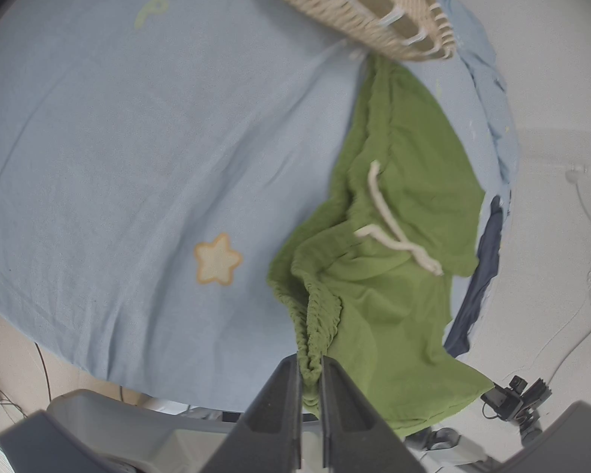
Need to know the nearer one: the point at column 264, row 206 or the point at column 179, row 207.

The point at column 179, row 207.

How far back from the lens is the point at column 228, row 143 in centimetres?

12.6 centimeters.

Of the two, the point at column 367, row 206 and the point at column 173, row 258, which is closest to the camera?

The point at column 173, row 258.

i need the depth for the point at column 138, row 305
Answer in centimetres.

10.6 centimeters.

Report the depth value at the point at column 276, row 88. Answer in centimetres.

13.4 centimeters.

